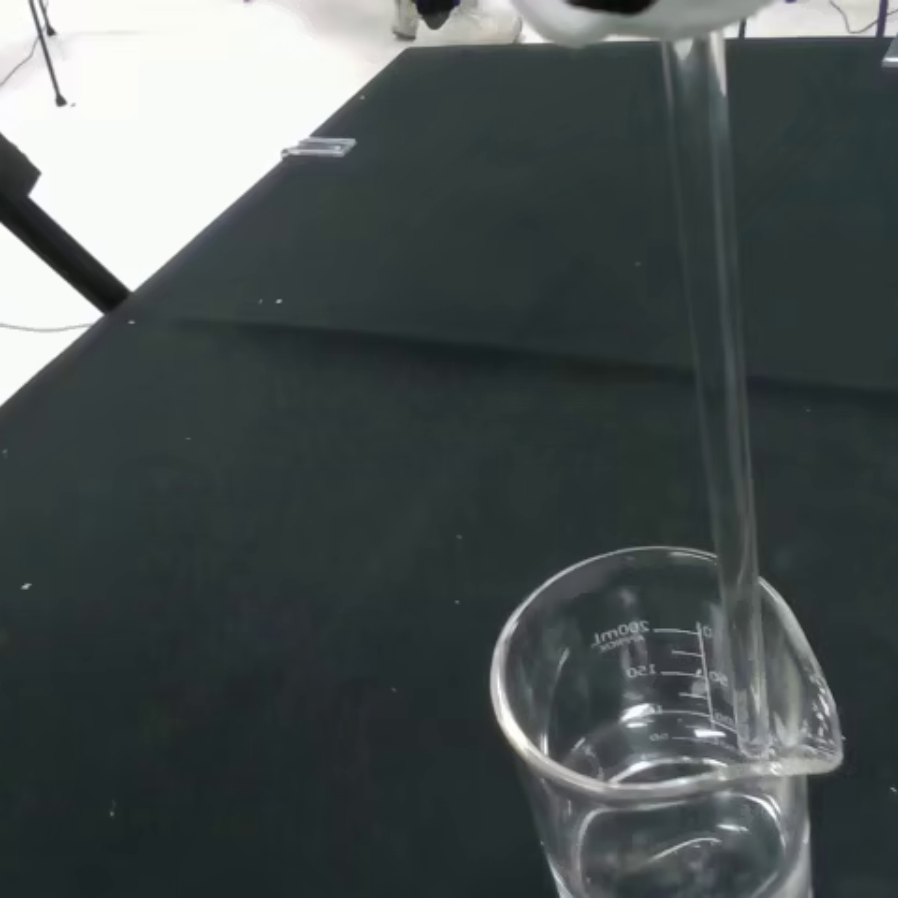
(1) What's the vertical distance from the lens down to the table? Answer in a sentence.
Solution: The camera is at 29.2 cm.
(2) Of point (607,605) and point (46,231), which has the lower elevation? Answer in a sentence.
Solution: Point (46,231) is lower.
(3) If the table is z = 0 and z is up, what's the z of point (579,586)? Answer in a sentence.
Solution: Its height is 9.4 cm.
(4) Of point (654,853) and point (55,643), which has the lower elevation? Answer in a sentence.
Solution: Point (55,643) is lower.
